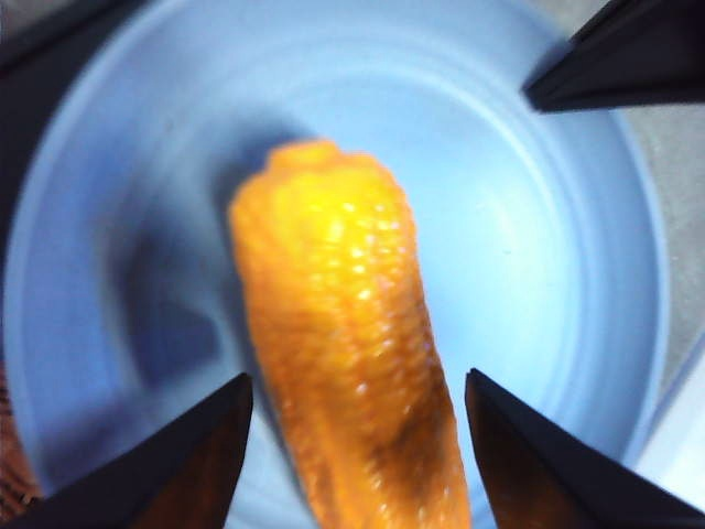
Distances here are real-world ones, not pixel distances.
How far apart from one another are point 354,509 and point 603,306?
18.1 centimetres

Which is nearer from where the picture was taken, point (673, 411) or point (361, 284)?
point (361, 284)

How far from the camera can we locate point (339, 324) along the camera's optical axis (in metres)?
0.13

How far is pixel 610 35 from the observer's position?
16.7 cm

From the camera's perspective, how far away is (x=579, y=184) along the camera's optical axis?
0.776ft

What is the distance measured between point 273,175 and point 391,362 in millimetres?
60

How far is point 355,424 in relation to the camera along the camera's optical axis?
0.423 ft

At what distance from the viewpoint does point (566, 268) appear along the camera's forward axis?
0.22m

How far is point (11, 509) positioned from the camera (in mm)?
154

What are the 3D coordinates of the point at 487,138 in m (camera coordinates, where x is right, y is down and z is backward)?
(0.049, -0.049, -0.195)

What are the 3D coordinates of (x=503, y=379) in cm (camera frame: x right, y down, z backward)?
(5.8, 4.6, -20.3)

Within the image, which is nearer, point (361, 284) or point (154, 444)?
point (154, 444)

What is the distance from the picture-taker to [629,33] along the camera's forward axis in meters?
0.16

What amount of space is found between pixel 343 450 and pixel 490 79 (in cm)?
14.3

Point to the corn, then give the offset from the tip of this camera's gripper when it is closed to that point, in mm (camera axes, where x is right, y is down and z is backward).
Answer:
(343,353), offset (-6, -7, -5)

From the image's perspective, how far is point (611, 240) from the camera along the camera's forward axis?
0.867 ft

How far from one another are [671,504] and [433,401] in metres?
0.07

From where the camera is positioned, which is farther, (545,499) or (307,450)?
(307,450)
